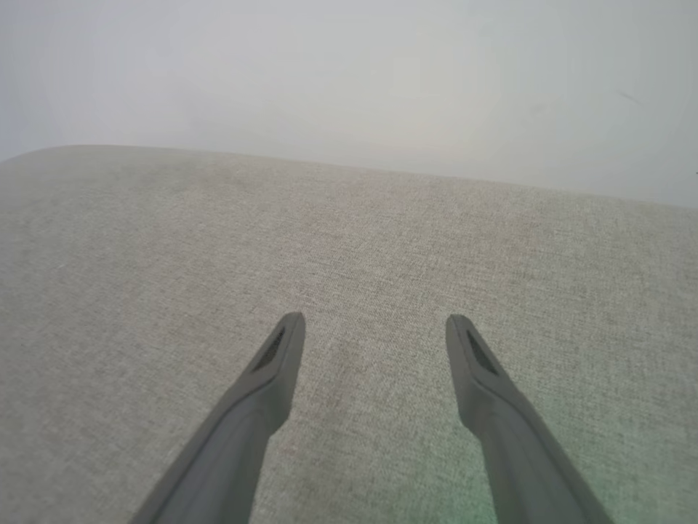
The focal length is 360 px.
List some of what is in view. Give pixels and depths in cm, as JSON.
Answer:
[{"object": "pale wall", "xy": [371, 73], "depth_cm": 37.8}]

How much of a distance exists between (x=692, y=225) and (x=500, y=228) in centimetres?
10.7

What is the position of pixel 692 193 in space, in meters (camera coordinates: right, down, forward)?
(0.331, -0.066, 0.320)

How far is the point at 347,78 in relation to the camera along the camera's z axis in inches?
15.43

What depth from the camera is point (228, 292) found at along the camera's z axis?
0.592 ft

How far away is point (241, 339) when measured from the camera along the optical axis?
0.16 meters

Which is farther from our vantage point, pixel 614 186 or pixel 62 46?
pixel 62 46

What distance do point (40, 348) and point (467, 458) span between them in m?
0.19

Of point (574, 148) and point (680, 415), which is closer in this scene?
point (680, 415)

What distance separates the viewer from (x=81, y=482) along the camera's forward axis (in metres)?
0.12

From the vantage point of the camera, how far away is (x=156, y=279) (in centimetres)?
19.6

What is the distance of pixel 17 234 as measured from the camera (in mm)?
265

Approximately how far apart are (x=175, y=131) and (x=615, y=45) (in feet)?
1.84

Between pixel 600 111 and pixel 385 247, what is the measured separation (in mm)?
276

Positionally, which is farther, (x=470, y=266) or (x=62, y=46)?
(x=62, y=46)

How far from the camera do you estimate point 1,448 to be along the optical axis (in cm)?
13.8

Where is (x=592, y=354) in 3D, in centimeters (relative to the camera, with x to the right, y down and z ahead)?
(9.1, 3.4, 12.8)

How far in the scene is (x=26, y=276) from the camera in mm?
219
